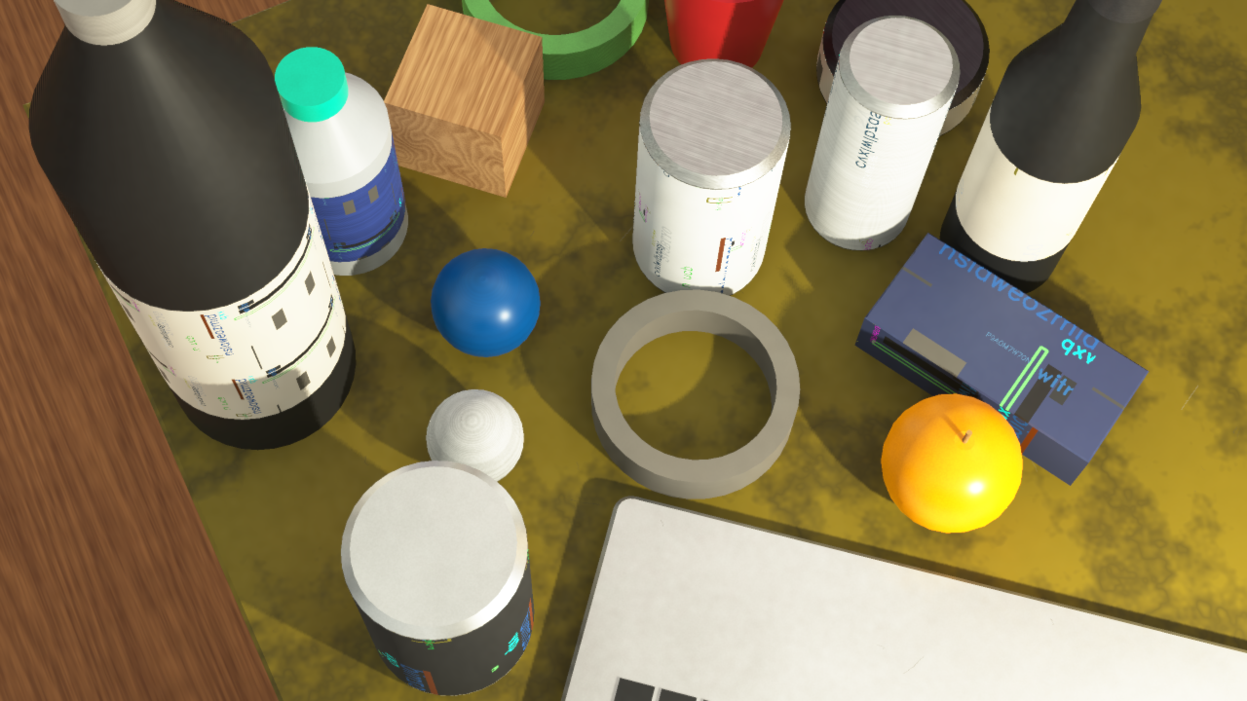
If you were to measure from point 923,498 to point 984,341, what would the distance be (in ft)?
0.294

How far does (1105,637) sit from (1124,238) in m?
0.212

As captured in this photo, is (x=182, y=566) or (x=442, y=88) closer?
(x=442, y=88)

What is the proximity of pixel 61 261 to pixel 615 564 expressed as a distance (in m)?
1.051

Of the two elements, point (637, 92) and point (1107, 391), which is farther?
point (637, 92)

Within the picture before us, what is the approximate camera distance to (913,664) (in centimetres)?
75.8

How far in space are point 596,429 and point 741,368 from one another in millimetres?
78

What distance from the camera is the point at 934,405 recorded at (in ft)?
2.512

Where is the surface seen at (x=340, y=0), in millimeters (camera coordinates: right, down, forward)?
(-151, -187, 907)

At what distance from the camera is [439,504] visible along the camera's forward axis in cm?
68.0

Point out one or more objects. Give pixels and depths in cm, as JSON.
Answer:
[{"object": "block", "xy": [466, 99], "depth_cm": 81.4}]

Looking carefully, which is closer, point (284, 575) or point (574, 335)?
point (284, 575)

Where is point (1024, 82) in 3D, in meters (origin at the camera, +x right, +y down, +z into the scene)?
(0.168, -0.113, 0.715)

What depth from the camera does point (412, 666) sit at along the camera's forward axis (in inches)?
28.00

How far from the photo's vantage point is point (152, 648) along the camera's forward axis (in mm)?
1504

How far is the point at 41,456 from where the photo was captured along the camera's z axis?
5.163ft

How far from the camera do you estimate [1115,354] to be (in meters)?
0.797

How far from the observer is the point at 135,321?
27.44 inches
